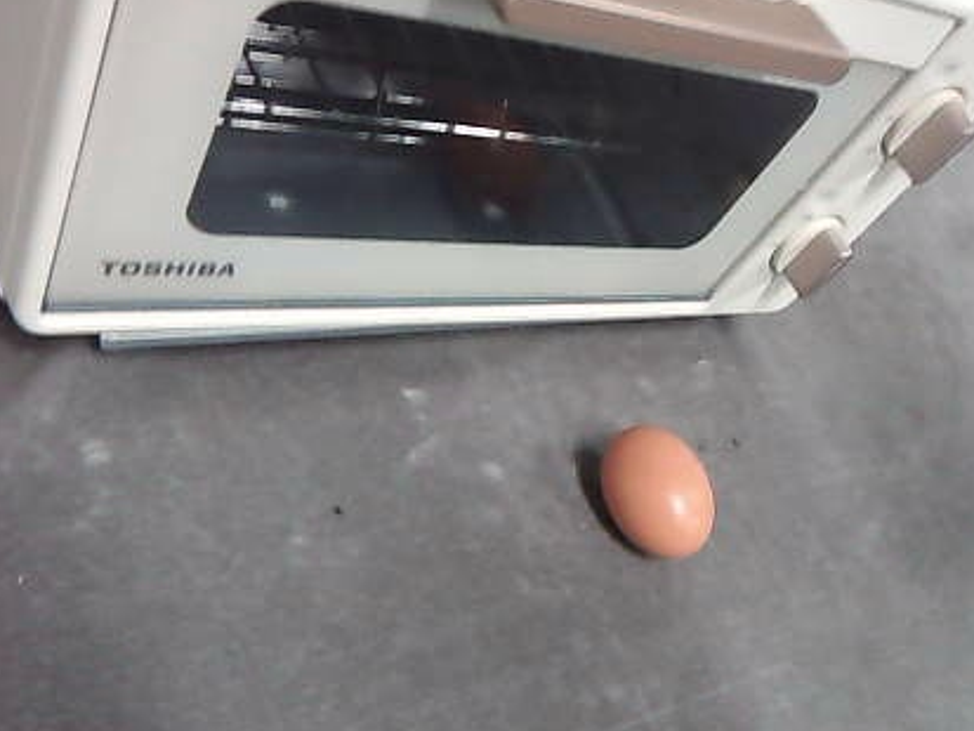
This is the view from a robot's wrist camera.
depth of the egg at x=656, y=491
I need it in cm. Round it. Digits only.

44

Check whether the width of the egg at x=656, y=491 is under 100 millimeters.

yes

